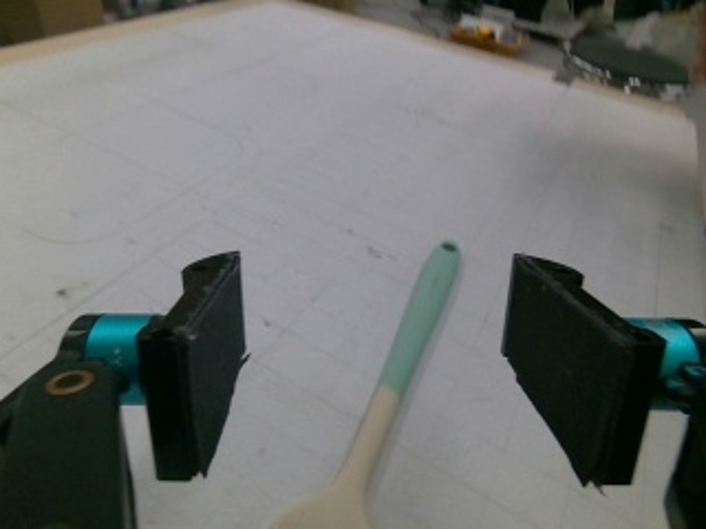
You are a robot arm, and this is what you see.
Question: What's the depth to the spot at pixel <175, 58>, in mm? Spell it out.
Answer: four hundred nineteen millimetres

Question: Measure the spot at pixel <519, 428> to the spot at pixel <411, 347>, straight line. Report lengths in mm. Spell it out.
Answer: fifty-two millimetres

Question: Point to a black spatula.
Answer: not found

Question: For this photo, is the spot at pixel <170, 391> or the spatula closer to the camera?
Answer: the spot at pixel <170, 391>

